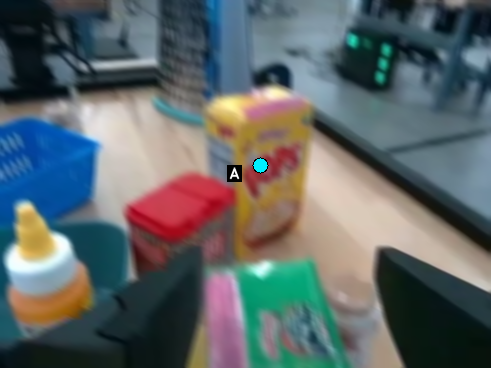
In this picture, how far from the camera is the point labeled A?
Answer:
11.2 inches.
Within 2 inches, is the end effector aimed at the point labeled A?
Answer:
Yes.
